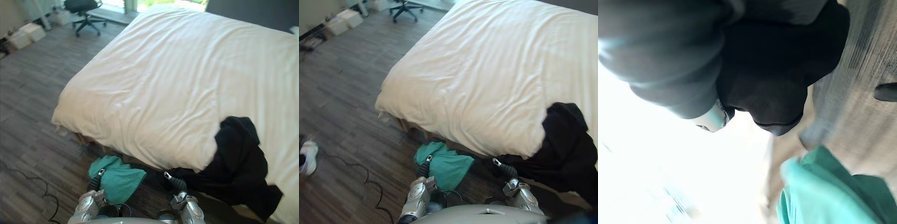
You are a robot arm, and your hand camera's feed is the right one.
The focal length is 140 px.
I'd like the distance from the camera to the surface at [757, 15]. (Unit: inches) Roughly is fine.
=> 3 in
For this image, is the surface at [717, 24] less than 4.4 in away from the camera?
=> yes
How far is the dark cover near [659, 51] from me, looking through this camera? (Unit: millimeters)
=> 61 mm
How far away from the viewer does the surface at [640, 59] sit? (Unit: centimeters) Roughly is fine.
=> 6 cm
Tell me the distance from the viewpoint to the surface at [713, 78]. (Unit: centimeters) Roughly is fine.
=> 9 cm
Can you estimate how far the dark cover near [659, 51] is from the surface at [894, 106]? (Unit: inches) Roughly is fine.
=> 30 in
